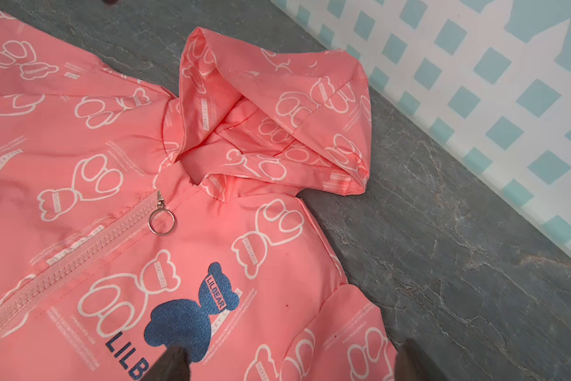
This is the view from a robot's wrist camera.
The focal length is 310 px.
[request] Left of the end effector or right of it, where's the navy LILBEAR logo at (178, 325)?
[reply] left
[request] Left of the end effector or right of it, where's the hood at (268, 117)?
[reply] left
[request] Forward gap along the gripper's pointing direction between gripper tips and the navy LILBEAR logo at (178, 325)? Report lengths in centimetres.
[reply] 10.0
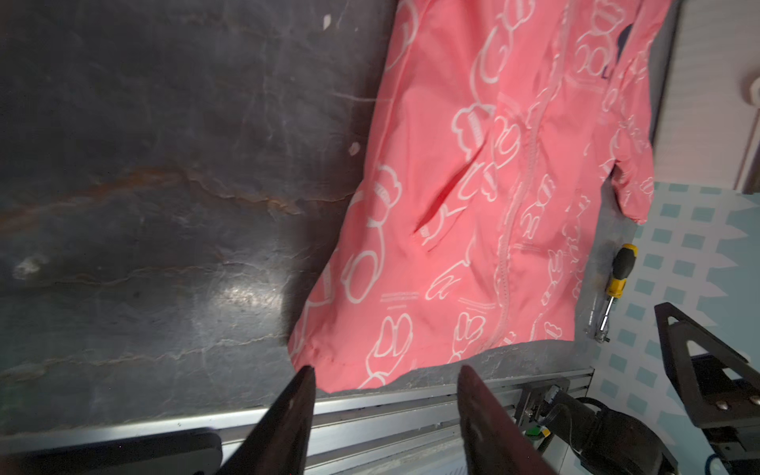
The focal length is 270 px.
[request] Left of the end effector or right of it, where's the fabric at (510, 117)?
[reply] right
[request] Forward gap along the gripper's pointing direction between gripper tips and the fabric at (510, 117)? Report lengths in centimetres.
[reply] 17.7
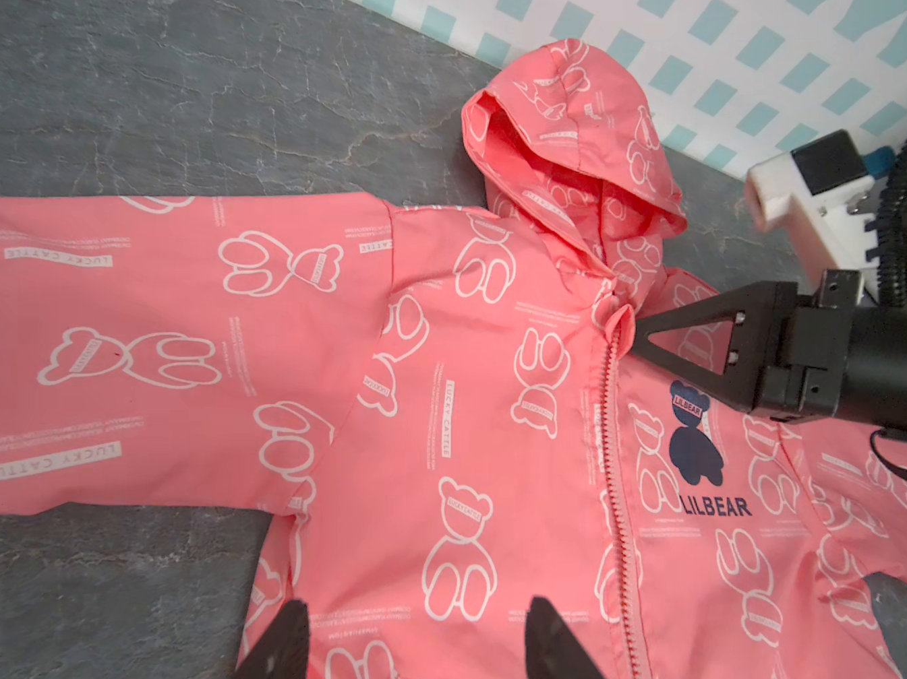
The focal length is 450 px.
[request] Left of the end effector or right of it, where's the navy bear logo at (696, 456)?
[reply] right
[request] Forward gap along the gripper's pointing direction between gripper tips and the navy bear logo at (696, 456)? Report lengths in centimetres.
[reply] 19.0
